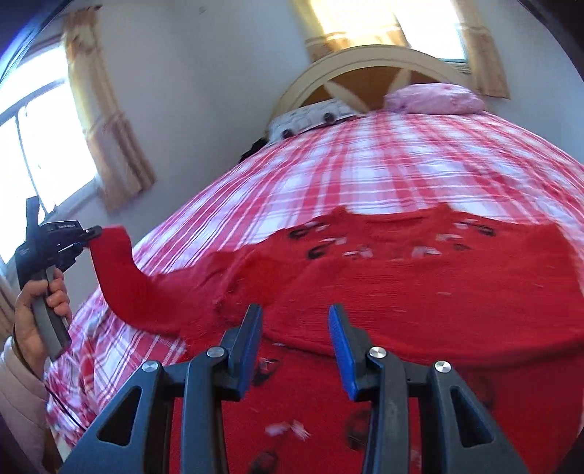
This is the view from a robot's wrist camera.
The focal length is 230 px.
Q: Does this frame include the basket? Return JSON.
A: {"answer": false}
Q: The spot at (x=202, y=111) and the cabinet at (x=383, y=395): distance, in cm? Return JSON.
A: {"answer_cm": null}
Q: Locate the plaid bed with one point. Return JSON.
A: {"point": [365, 175]}
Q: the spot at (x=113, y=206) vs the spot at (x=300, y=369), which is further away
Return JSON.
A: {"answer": "spot at (x=113, y=206)"}
